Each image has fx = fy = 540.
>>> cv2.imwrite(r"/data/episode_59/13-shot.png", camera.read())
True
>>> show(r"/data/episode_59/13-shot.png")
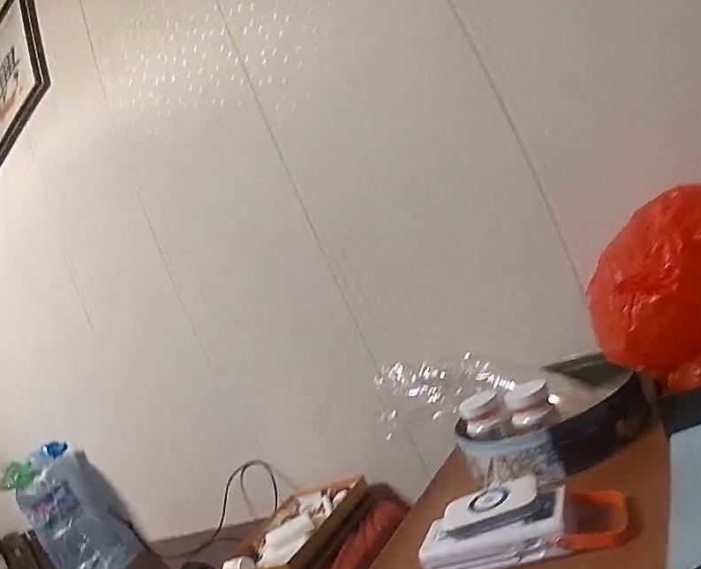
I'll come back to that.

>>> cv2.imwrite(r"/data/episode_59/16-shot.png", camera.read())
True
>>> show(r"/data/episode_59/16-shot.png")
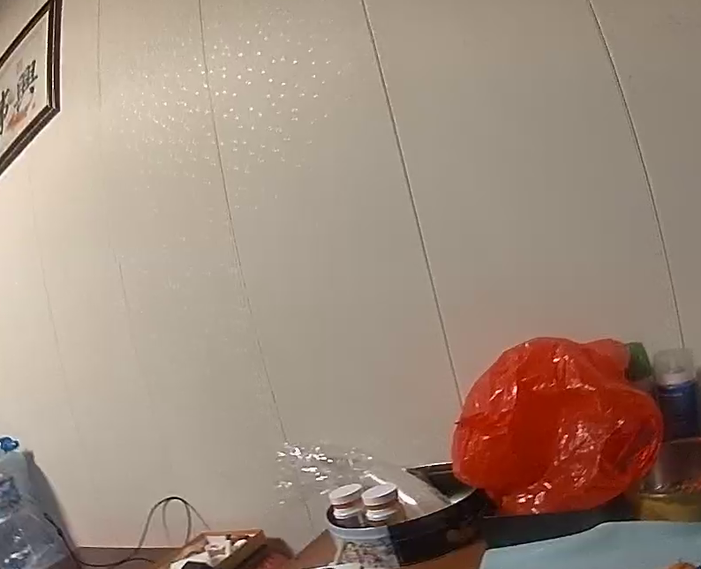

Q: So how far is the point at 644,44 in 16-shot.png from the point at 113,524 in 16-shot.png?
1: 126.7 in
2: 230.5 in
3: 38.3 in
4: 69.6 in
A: 4
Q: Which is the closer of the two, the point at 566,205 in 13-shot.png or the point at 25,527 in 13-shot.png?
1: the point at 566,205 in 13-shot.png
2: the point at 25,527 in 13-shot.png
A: 1
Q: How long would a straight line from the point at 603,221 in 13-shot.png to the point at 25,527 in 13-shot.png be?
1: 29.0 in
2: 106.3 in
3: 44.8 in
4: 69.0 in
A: 2
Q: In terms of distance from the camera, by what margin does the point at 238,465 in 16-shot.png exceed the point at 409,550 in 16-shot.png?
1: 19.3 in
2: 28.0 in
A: 1
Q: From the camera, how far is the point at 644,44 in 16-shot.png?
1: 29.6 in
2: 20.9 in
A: 1
